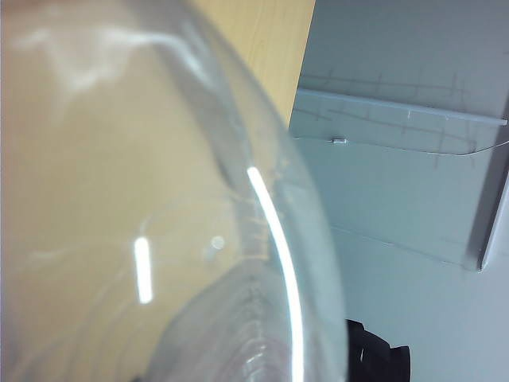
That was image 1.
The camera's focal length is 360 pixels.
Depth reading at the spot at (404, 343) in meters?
Roughly 1.67 m
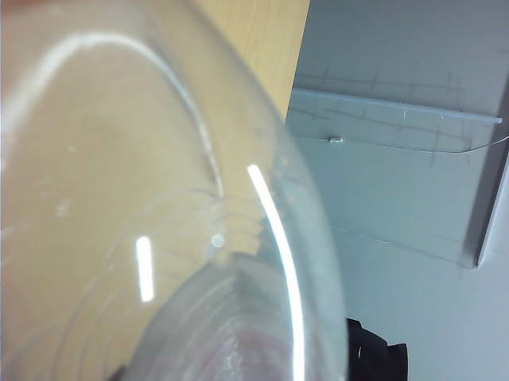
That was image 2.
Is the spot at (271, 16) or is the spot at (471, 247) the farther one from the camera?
The spot at (471, 247)
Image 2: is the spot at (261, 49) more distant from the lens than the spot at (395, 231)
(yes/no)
No
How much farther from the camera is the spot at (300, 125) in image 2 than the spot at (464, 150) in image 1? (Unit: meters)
0.25 m
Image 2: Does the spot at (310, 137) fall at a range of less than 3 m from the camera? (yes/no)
Yes
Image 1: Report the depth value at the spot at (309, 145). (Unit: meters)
Roughly 1.79 m
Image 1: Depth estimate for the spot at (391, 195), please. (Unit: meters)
Roughly 1.67 m
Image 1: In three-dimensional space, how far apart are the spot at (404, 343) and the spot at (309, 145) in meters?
Roughly 1.02 m
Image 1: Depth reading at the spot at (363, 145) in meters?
Roughly 1.71 m
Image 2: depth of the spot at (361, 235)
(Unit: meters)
Roughly 1.72 m
